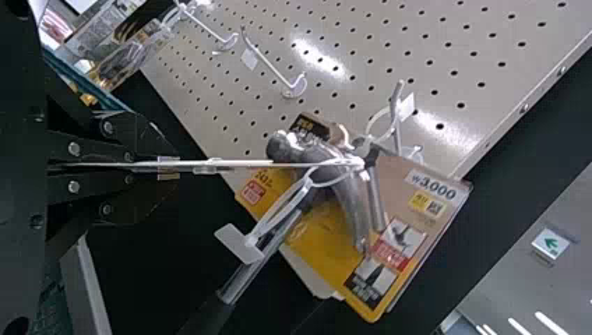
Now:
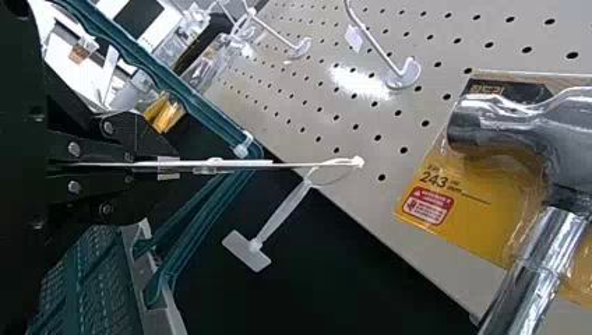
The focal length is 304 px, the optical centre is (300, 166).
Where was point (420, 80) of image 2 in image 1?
[304, 94]
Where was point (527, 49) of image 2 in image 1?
[372, 87]
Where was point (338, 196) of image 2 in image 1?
[229, 176]
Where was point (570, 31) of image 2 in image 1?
[396, 81]
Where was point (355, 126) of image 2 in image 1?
[252, 122]
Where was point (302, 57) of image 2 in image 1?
[227, 51]
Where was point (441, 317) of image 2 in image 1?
[274, 264]
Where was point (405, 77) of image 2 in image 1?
[295, 90]
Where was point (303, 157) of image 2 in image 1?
[211, 141]
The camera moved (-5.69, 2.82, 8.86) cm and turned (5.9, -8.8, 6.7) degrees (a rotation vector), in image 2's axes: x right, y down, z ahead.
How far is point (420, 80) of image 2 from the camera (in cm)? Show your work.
In image 1: (304, 94)
Lens distortion: small
With the camera's turn undone = (304, 94) rotated by (-5.9, 8.8, -6.7) degrees = (344, 123)
Parallax in x = 344 - 420 = -76 px
Pixels from centre = 344 - 300 = 44 px
Depth = (focal length * move right - pixels from centre * move ahead) / parallax = (304 * (-5.69) - 44 * 8.86) / (-76) = (-1729.76 - 389.84) / (-76) = -2119.6 / (-76) = 27.9 cm
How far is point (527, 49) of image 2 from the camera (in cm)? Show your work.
In image 1: (372, 87)
Lens distortion: small
With the camera's turn undone = (372, 87) rotated by (-5.9, 8.8, -6.7) degrees = (413, 106)
Parallax in x = 413 - 527 = -114 px
Pixels from centre = 413 - 300 = 113 px
Depth = (focal length * move right - pixels from centre * move ahead) / parallax = (304 * (-5.69) - 113 * 8.86) / (-114) = (-1729.76 - 1001.18) / (-114) = -2730.94 / (-114) = 24.0 cm
